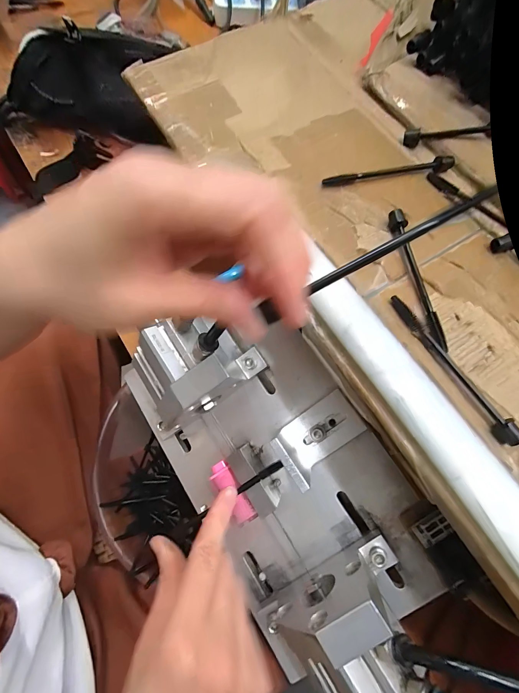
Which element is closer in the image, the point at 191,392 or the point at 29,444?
the point at 191,392

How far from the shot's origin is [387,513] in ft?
0.76

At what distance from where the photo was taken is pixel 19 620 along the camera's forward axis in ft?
0.85

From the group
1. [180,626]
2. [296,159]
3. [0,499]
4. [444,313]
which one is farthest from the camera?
[0,499]

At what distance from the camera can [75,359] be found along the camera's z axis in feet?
1.27

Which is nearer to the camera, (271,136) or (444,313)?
(444,313)

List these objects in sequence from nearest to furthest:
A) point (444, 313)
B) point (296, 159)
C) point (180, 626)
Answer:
point (180, 626), point (444, 313), point (296, 159)

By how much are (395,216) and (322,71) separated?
0.523 feet

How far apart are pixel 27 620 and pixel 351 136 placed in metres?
0.48

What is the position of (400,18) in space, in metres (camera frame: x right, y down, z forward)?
(0.115, -0.267, 0.251)

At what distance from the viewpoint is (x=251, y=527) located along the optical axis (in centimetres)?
24.9

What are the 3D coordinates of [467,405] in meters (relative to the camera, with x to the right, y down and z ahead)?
(0.115, 0.033, 0.171)

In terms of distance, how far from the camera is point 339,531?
0.24m

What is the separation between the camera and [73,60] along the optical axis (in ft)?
1.14

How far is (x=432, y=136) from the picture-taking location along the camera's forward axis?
0.767 feet

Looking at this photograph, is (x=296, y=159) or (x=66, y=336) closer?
(x=296, y=159)

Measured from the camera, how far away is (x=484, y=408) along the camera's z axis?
0.569 ft

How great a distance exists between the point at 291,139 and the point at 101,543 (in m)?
0.55

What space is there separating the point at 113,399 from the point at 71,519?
155 mm

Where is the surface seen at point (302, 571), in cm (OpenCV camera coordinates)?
(3.3, 17.3, 23.8)

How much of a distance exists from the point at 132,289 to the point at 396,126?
25.7 centimetres

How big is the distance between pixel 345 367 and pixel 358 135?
192mm

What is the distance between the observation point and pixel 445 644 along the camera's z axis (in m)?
0.25
